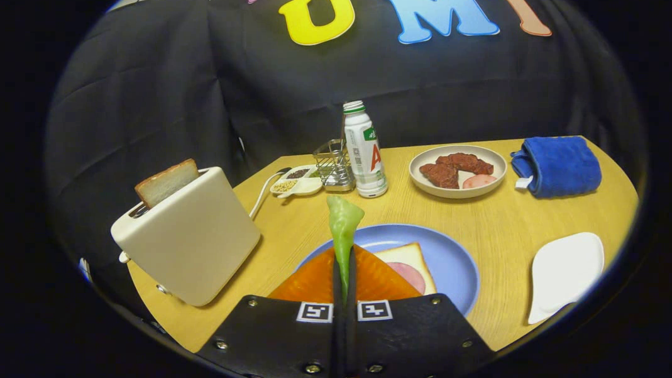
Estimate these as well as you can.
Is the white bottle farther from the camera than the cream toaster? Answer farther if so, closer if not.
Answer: Farther.
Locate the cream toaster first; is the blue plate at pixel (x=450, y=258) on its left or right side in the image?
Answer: Right.
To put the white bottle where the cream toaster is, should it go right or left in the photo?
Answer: Left.
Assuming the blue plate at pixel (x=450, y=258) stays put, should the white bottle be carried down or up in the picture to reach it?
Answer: Down.
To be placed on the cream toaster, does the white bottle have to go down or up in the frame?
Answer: Down.
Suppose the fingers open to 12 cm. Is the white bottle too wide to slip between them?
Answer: No.
